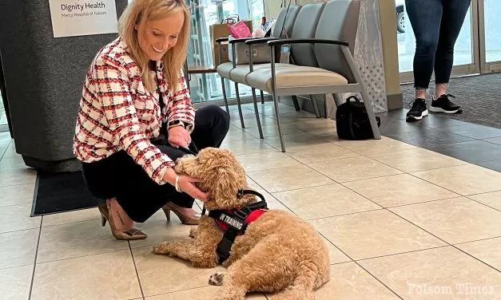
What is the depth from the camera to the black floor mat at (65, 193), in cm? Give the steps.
Edges: (31, 212), (102, 201)
Real span across the line of sight ~ 37.6 cm
Span in pixels = sqrt((102 - 31)**2 + (212 - 201)**2) = 72 px
Focal length ~ 630 px
Depth = focal length * real span / span in pixels = 630 * 37.6 / 72 = 329.0 cm
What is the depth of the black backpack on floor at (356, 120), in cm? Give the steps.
Edges: (354, 95), (354, 140)
Real span across the line of sight ~ 28.8 cm
Span in pixels = 140 - 95 = 45 px
Depth = focal length * real span / span in pixels = 630 * 28.8 / 45 = 403.2 cm
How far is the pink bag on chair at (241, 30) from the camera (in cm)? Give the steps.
Edges: (228, 29), (250, 29)
Real span across the line of sight ~ 17.5 cm
Span in pixels = 250 - 228 = 22 px
Depth = focal length * real span / span in pixels = 630 * 17.5 / 22 = 501.1 cm
